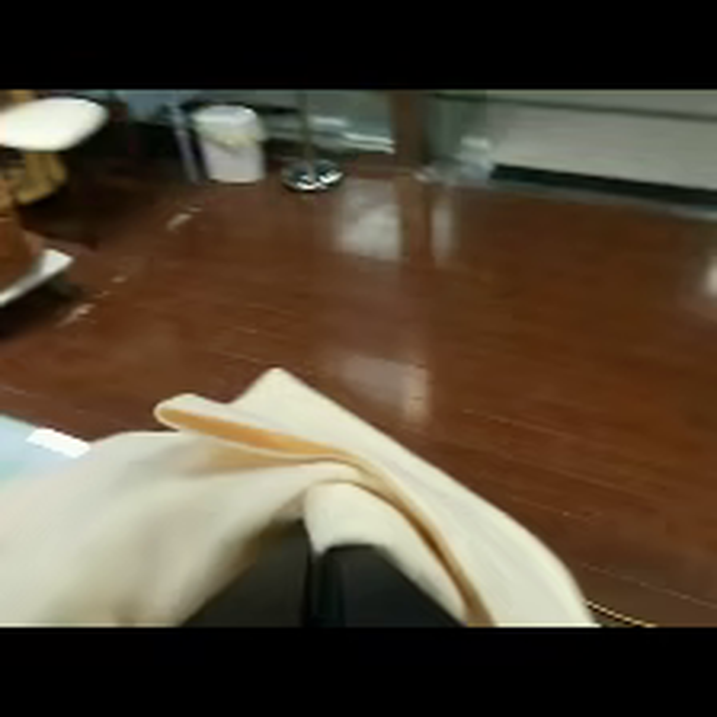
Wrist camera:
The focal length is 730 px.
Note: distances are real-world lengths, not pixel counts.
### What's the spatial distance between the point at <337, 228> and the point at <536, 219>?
A straight line from the point at <337, 228> to the point at <536, 219> would be 0.32 m long.

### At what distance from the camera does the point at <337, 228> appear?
The estimated depth of the point at <337, 228> from the camera is 1.21 m.

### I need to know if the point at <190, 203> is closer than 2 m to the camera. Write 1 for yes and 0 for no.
1

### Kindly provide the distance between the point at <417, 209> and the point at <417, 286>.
The straight-line distance between the point at <417, 209> and the point at <417, 286> is 0.22 m.

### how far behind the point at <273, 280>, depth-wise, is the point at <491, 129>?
In this image, the point at <491, 129> is behind the point at <273, 280> by roughly 0.23 m.

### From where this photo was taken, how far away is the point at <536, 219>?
The point at <536, 219> is at a depth of 1.17 m.

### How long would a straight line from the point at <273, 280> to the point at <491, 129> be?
In the real scene, the point at <273, 280> and the point at <491, 129> are separated by 0.55 m, point to point.

